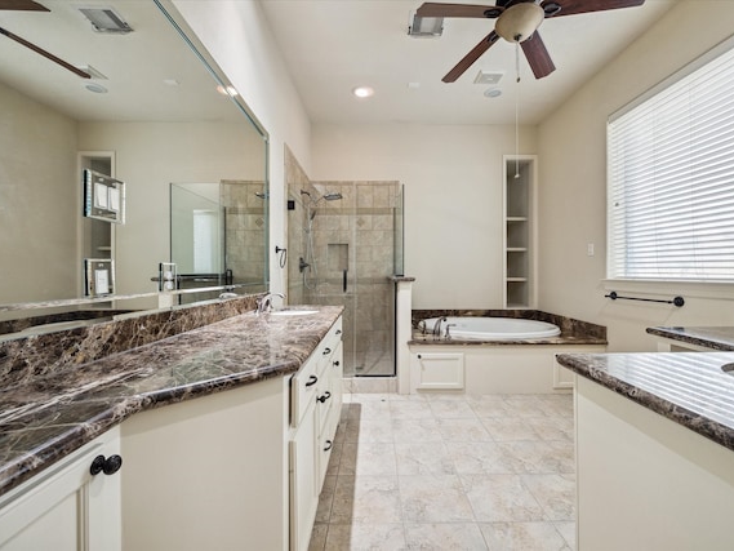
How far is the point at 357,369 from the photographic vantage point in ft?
10.4

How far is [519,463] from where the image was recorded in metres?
1.84

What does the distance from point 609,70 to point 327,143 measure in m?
2.75

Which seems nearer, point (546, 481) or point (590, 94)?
point (546, 481)

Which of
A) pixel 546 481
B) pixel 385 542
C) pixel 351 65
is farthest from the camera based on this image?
pixel 351 65

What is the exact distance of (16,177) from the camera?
30.1 inches

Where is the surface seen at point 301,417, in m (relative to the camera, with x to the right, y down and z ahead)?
(-0.21, 0.46, 1.07)

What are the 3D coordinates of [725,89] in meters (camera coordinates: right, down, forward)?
(2.04, -1.05, 1.76)

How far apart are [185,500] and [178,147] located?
3.92 feet

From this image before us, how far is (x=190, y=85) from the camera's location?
1.38 meters

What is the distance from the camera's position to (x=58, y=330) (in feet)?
2.81

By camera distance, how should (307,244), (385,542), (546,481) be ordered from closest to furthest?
(385,542)
(546,481)
(307,244)

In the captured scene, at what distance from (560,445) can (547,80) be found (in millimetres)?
3028

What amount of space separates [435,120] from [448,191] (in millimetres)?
816

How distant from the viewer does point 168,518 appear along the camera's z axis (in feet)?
2.56

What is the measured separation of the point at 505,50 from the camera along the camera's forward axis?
2474mm

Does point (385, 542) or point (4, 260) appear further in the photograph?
point (385, 542)

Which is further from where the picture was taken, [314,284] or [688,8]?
[314,284]

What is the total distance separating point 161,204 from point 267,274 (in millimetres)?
1052

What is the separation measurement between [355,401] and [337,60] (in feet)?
9.35

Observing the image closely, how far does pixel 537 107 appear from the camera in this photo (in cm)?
339

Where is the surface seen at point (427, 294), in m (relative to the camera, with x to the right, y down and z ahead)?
(0.74, 0.23, 3.86)

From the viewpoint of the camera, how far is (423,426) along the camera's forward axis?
7.64ft
